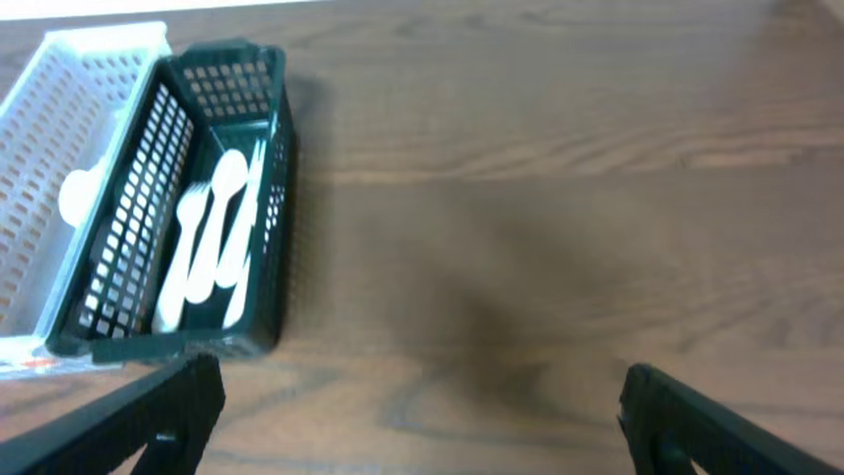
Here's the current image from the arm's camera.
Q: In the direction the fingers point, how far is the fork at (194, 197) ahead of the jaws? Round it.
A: 31 cm
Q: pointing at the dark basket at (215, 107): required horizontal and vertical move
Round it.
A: left 22 cm / up 1 cm
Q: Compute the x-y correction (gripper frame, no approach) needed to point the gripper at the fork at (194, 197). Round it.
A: left 22 cm / down 6 cm
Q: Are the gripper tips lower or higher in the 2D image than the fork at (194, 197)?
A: lower
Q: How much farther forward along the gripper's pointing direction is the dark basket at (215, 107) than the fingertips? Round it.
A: 39 cm
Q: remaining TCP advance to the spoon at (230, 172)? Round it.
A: 34 cm
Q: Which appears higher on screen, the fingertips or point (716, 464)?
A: the fingertips
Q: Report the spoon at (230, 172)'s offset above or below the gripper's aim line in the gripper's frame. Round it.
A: down 5 cm
